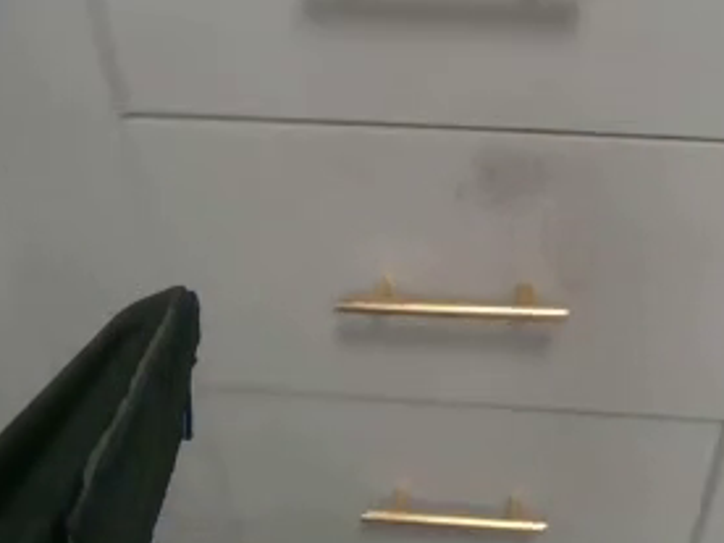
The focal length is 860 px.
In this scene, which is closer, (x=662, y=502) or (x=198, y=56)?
(x=198, y=56)

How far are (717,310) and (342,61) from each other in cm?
30.4

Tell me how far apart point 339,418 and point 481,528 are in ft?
0.564

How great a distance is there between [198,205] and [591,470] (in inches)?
15.05

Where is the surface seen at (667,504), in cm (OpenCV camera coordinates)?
(26.6, 20.3, 71.1)

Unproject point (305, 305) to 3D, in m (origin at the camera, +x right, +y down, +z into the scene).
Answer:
(-0.039, 0.025, 0.627)

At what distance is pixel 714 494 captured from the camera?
0.695 meters

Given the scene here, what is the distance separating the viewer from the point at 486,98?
50.4cm

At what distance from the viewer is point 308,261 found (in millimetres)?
600

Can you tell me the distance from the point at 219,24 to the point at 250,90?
4.1 cm

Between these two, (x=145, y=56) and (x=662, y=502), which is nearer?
(x=145, y=56)

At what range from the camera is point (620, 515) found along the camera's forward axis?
731mm

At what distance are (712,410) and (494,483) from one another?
19.5cm

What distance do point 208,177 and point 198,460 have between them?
29.8 centimetres

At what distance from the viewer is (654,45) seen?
469mm

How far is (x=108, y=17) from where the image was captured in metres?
0.506

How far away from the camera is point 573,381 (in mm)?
637

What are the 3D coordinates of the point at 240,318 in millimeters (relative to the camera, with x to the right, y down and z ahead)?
(-87, 35, 643)

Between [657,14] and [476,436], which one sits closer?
[657,14]

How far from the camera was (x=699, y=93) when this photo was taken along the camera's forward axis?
0.480 meters

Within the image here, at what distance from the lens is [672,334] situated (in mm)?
593
